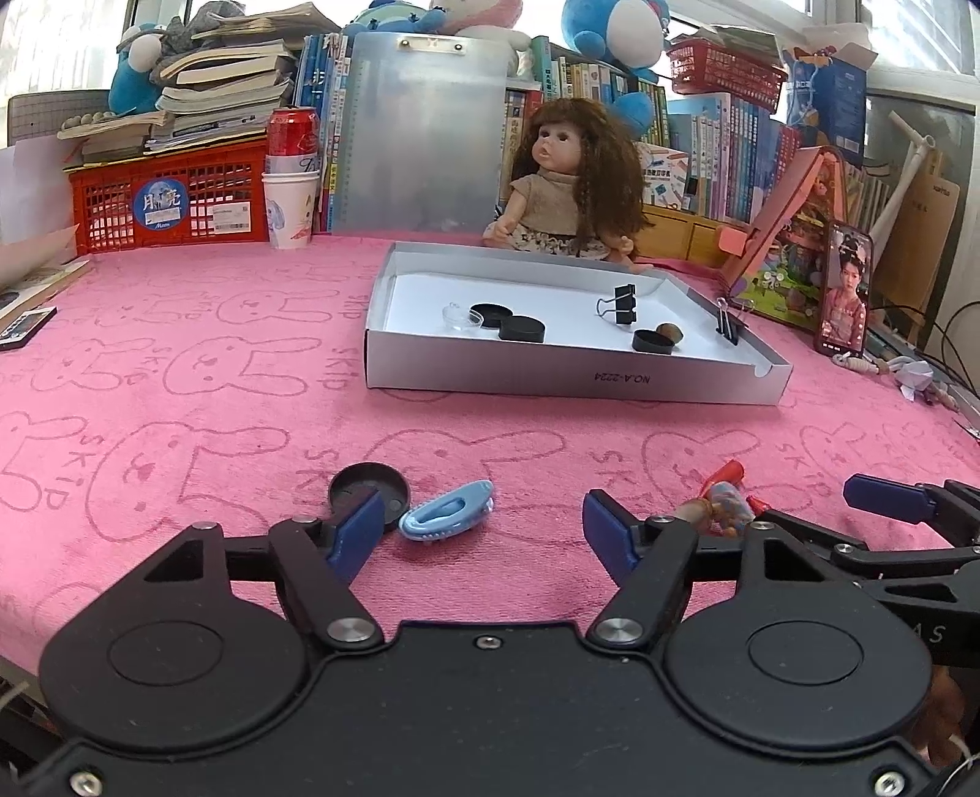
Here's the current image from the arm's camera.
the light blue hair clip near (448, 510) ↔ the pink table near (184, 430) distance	6 in
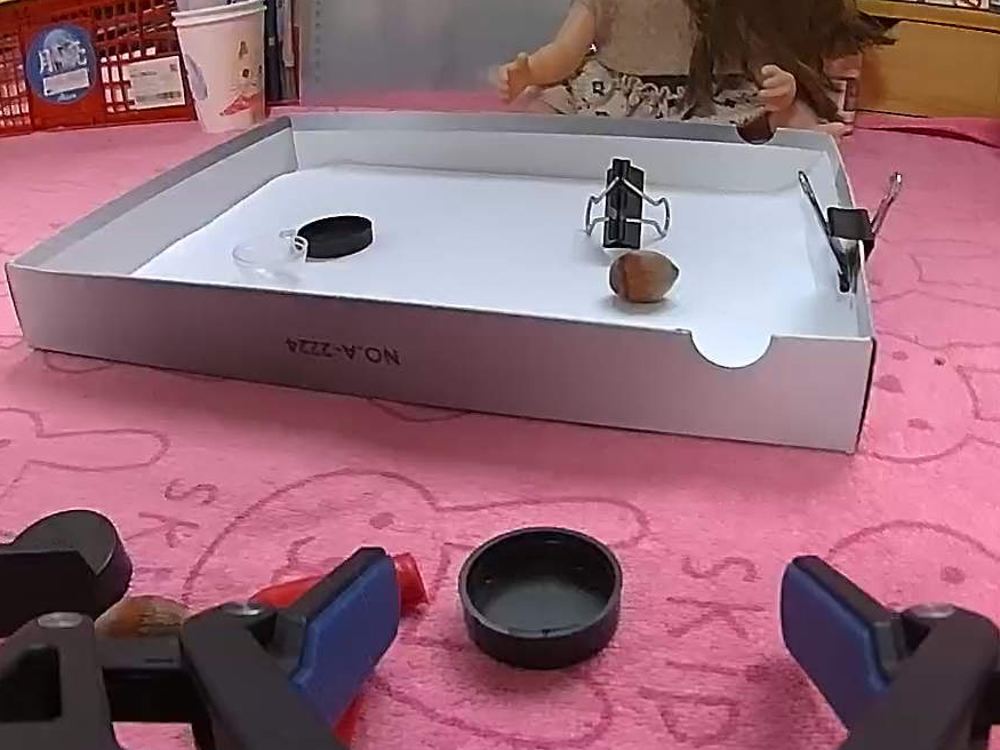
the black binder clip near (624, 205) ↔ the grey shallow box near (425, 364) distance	5 in
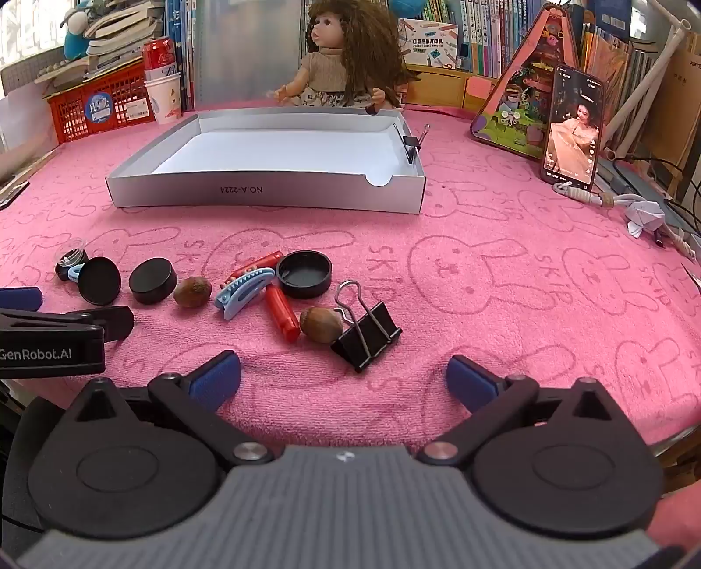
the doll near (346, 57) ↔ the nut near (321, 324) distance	19 in
